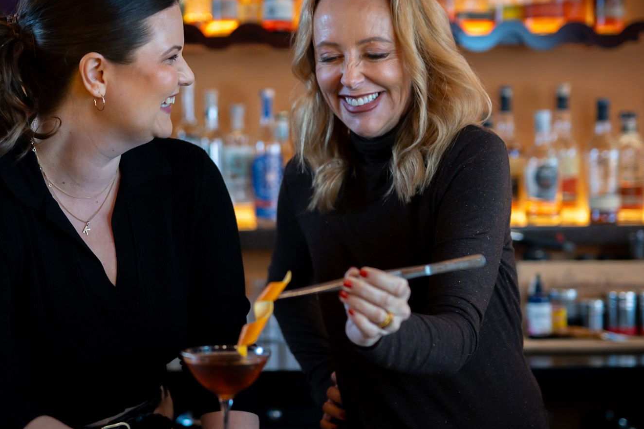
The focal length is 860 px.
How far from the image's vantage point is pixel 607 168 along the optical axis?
2.82 meters

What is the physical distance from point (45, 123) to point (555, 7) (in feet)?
5.90

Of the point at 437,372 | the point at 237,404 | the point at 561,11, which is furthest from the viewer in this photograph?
the point at 561,11

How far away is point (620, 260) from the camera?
276 centimetres

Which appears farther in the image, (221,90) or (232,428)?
(221,90)

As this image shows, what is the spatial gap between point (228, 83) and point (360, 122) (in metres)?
1.42

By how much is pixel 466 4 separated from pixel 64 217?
1765mm

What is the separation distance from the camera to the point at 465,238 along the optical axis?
1353mm

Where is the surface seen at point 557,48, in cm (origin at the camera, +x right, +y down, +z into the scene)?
(78, -55, 289)

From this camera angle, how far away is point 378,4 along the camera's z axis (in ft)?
4.91

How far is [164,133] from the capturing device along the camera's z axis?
4.64 feet

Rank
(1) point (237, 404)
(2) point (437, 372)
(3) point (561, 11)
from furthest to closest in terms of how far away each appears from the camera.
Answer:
(3) point (561, 11), (1) point (237, 404), (2) point (437, 372)

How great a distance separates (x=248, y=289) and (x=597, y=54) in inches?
54.9

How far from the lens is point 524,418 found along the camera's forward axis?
4.87 ft

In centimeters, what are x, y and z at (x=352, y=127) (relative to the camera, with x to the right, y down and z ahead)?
(5, -16, 154)

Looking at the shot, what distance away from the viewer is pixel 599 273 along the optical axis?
9.03ft

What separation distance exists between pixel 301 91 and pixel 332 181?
28cm

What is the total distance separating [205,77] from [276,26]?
0.37 meters

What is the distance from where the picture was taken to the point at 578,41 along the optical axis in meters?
2.63

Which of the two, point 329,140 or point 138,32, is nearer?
point 138,32

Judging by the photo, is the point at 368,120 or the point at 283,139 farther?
the point at 283,139

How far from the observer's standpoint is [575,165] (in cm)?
281

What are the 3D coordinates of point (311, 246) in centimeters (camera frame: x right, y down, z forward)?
(-2, 6, 164)
